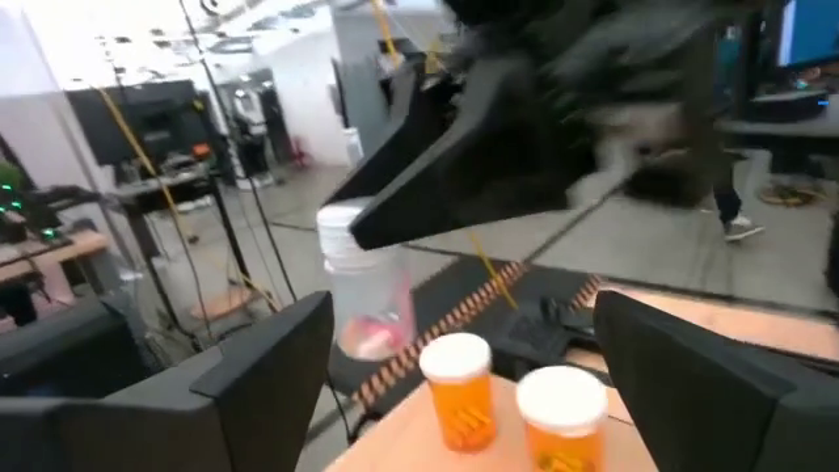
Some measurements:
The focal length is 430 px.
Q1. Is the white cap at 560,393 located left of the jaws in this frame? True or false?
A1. false

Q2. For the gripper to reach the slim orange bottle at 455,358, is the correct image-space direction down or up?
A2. down

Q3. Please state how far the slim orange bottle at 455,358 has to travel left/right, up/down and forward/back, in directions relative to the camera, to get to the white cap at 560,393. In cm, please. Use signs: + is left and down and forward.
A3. [-5.1, +0.6, -4.6]

